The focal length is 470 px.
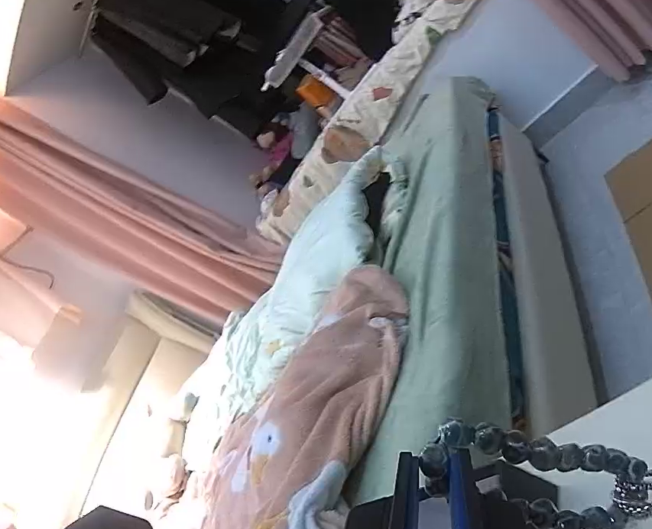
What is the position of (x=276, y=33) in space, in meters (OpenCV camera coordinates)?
(-0.360, -1.397, 2.597)

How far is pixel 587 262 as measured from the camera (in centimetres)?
105.4

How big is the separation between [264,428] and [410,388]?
243mm

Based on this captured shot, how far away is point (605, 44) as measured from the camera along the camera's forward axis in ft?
3.927

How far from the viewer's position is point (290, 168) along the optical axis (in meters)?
2.500

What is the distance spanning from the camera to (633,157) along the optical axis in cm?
109.3

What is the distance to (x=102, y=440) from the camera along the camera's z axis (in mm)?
2108

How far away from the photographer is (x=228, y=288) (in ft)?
7.863

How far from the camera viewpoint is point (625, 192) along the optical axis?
104.6 cm

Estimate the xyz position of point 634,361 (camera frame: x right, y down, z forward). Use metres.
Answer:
(0.592, 0.174, 0.753)

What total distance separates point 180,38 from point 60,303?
5.064 ft

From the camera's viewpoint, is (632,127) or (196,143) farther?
(196,143)

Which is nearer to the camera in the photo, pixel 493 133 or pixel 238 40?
pixel 493 133

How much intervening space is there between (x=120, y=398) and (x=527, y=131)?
7.608ft

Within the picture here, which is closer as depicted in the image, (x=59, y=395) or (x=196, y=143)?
(x=59, y=395)

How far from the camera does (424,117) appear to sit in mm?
1413

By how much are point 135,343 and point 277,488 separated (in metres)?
2.253

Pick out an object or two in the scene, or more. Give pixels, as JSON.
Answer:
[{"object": "dark bead bracelet", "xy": [537, 453]}]
